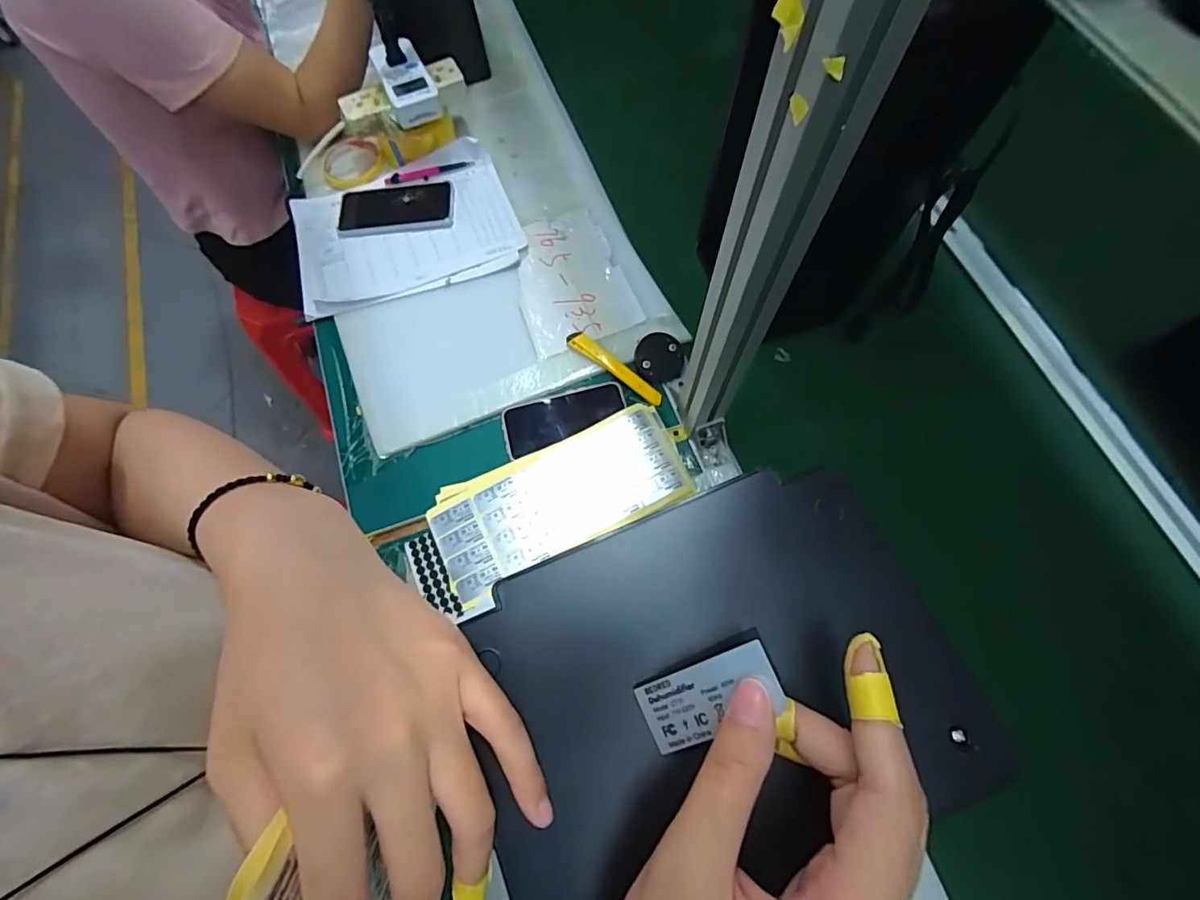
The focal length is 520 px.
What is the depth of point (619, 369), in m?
0.63
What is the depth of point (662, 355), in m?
0.62
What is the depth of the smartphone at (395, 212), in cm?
73.5
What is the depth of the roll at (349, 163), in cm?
77.1
